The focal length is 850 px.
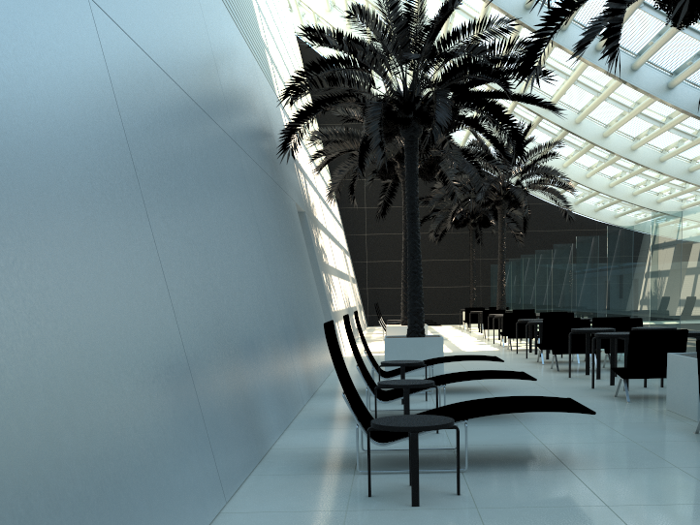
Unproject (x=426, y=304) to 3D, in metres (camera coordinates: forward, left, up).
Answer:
(39.29, -3.53, -1.96)

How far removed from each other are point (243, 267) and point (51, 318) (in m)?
5.15

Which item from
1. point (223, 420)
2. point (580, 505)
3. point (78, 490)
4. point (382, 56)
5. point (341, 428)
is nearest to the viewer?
point (78, 490)

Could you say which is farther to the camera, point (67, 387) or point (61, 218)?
point (61, 218)

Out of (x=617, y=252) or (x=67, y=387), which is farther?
(x=617, y=252)

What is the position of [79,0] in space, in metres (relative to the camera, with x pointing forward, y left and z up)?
(5.36, 1.58, 1.51)

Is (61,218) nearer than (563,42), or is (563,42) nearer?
(61,218)

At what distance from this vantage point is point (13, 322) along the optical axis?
317 centimetres

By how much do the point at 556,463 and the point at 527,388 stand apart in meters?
5.41

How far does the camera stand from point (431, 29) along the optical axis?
14.4 m

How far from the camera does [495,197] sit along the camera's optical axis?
27870 millimetres

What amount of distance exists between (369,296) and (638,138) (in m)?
16.0

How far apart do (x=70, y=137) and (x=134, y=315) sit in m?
0.95

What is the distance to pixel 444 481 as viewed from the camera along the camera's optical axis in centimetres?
591

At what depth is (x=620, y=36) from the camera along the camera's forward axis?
8.10 meters

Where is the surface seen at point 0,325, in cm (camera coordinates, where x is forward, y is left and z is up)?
(306, 124, -23)

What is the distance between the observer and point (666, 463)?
6.33 metres

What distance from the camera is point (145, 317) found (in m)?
4.84

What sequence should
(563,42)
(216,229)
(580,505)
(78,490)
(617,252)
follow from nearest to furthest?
(78,490) → (580,505) → (216,229) → (617,252) → (563,42)

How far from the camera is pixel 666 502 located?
16.8 ft

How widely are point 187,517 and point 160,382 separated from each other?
0.78m

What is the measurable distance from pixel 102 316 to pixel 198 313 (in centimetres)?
201

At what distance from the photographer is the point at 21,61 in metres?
4.09
